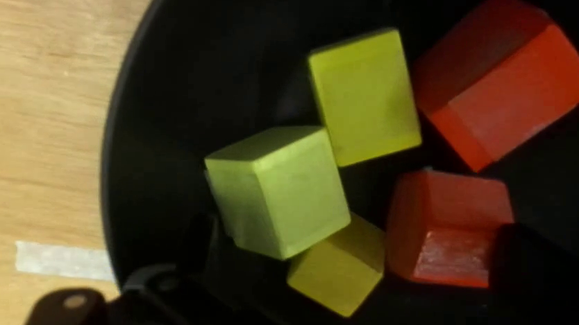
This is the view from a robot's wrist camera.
Would nudging the camera rightward bring the red block at column 502, row 77 closer to the middle of the view?

yes

From the camera's view, does putting your hand on the right side of the red block at column 502, row 77 and pushing move the red block at column 502, row 77 toward the bright yellow block at column 335, row 274?

yes

